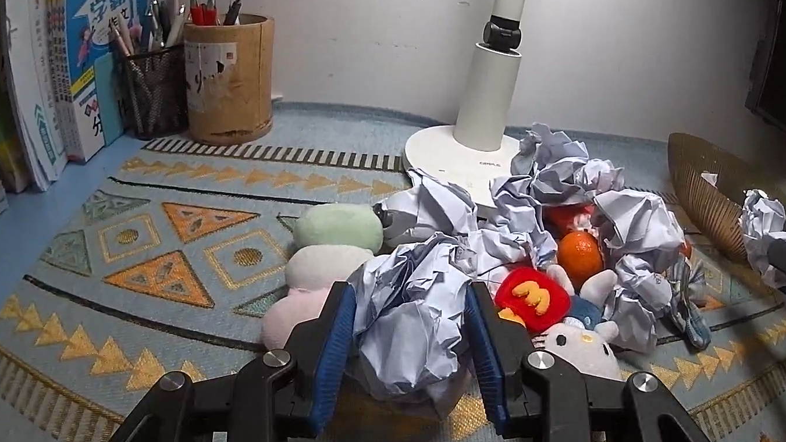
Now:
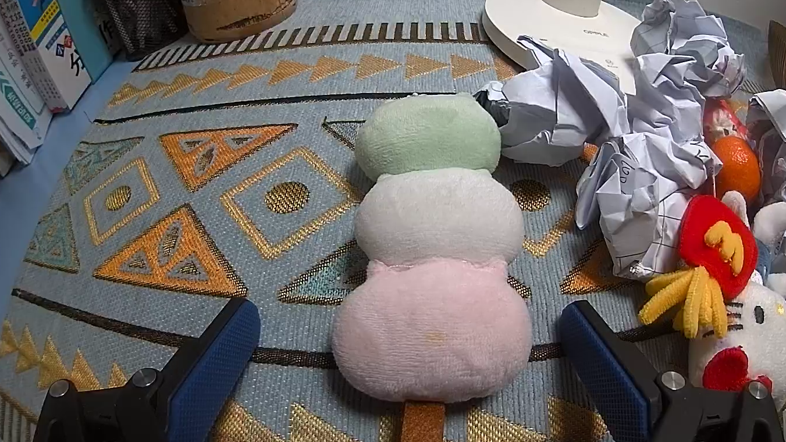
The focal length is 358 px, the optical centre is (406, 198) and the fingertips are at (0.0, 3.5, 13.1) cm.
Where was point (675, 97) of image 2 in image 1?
[514, 205]
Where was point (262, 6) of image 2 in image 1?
[246, 124]
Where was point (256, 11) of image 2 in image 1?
[241, 127]
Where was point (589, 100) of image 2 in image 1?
[439, 208]
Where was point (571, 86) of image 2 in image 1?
[427, 200]
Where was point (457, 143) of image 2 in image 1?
[350, 230]
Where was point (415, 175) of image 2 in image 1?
[322, 245]
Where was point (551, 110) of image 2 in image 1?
[414, 215]
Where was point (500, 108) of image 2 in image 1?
[388, 215]
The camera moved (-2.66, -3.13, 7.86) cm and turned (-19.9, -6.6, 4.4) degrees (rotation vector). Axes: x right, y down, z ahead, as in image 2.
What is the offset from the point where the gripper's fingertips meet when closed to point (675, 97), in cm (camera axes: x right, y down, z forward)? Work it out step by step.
Same point in image 1: (514, 205)
Lens distortion: too large to triangulate
Estimated depth ≈ 11.7 cm
Right of the camera ≈ 11.5 cm
Down from the camera ≈ -4.3 cm
From the fingertips = (right, down, depth) − fingertips = (11.5, -4.3, 11.7) − (0.0, 3.5, 13.1) = (11.5, -7.8, -1.4) cm
If I closed now, would that point be between the fingertips? no
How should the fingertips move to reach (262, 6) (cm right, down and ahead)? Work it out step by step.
Same point in image 1: (246, 124)
Lens distortion: too large to triangulate
Estimated depth ≈ 21.9 cm
Right of the camera ≈ -10.5 cm
Down from the camera ≈ -14.1 cm
From the fingertips = (right, down, depth) − fingertips = (-10.5, -14.1, 21.9) − (0.0, 3.5, 13.1) = (-10.5, -17.6, 8.8) cm
If I closed now, would that point be between the fingertips? no
